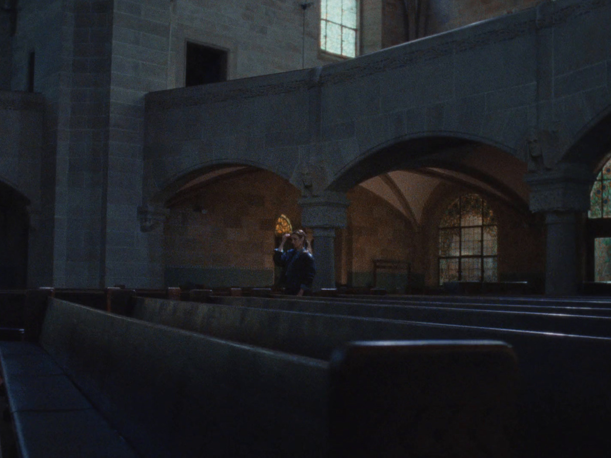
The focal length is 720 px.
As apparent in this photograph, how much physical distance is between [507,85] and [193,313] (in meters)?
6.58

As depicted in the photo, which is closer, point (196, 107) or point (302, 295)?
point (302, 295)

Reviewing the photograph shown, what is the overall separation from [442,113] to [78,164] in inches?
259

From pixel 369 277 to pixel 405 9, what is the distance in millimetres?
6465

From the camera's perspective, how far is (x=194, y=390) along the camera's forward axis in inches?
65.8

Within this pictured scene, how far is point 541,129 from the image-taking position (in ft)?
27.8

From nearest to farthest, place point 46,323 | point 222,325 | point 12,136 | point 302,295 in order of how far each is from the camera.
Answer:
point 222,325 < point 46,323 < point 302,295 < point 12,136

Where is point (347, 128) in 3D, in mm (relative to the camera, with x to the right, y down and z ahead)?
(627, -1490, 10774)

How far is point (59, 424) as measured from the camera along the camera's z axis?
2.31 meters

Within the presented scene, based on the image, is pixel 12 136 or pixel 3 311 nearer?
pixel 3 311

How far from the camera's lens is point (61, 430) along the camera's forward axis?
7.33 ft

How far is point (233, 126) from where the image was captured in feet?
39.9

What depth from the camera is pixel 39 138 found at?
515 inches

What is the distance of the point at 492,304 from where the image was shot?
3.64 metres

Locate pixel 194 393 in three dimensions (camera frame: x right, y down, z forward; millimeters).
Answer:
(-257, 379, 1674)

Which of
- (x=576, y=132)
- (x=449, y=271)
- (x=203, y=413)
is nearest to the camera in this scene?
(x=203, y=413)

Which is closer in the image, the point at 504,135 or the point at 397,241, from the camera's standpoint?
the point at 504,135

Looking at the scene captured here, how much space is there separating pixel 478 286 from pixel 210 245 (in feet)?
19.9

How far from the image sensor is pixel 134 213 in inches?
504

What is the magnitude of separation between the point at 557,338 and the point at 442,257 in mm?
16936

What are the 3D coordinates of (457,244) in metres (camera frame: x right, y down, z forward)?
(3.74, 0.38, 17.76)

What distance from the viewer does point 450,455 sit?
107cm

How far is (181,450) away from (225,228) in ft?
45.8
